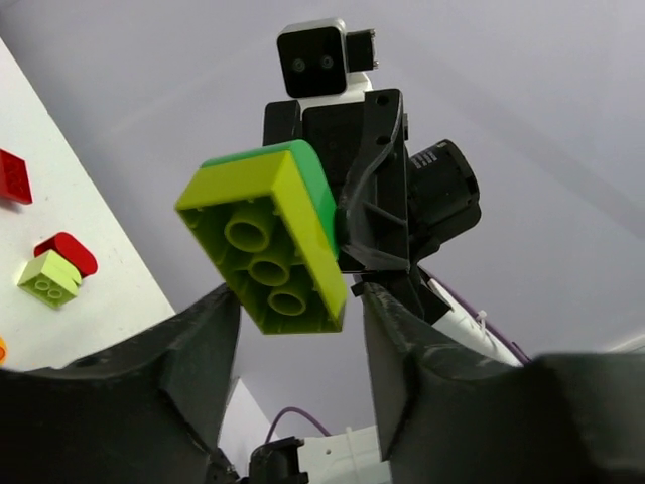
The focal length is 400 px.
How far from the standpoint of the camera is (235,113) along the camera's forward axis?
672 mm

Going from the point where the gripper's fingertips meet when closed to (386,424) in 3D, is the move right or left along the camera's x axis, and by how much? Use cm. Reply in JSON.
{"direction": "right", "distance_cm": 2.2}

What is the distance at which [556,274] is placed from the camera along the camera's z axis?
69.2 cm

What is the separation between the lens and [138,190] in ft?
2.287

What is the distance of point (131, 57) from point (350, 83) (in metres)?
0.557

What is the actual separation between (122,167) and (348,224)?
66.1 cm

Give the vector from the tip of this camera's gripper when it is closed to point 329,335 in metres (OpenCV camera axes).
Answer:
(0.032, 0.154, 0.607)

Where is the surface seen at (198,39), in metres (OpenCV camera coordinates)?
(-0.193, -0.340, 0.649)

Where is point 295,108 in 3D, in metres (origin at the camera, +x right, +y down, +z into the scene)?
(-0.011, -0.080, 0.231)

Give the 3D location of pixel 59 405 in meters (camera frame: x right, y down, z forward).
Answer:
(-0.031, 0.019, 0.047)

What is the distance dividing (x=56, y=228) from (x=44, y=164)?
0.346 feet

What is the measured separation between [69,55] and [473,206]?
69.9 cm

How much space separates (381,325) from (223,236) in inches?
2.15

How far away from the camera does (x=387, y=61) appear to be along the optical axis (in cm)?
63.2

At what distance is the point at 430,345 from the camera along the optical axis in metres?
0.086

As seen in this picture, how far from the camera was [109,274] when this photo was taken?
561 millimetres

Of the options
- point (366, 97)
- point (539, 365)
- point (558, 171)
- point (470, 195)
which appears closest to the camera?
point (539, 365)

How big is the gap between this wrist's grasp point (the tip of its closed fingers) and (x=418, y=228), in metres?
0.182

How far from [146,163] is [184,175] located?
0.069 metres

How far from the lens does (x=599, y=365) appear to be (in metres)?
0.033

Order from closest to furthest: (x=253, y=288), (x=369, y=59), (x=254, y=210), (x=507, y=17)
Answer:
(x=254, y=210) → (x=253, y=288) → (x=369, y=59) → (x=507, y=17)

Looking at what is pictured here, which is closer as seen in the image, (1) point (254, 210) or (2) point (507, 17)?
(1) point (254, 210)

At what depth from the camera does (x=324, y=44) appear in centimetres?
24.1

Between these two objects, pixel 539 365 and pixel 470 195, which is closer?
pixel 539 365

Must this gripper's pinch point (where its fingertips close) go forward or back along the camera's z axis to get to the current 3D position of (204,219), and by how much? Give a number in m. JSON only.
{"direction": "back", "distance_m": 0.035}

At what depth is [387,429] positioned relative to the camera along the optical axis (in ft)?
0.296

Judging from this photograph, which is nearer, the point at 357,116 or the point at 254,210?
the point at 254,210
